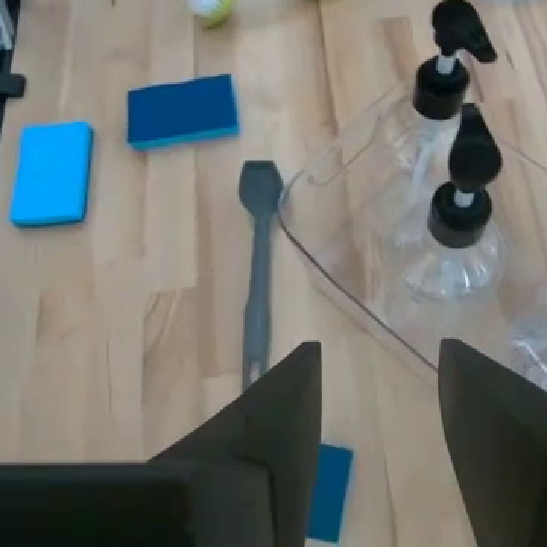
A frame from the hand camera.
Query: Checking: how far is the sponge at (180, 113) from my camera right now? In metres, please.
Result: about 0.475m
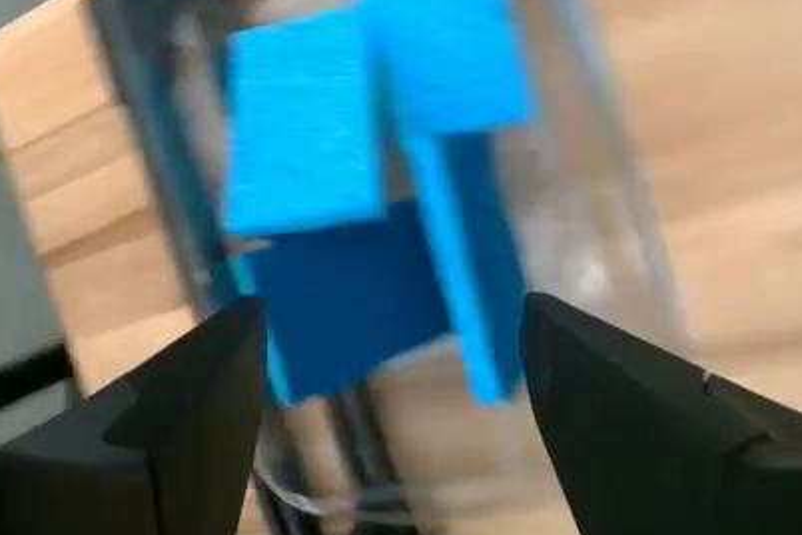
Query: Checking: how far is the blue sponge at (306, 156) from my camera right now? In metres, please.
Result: about 0.261m
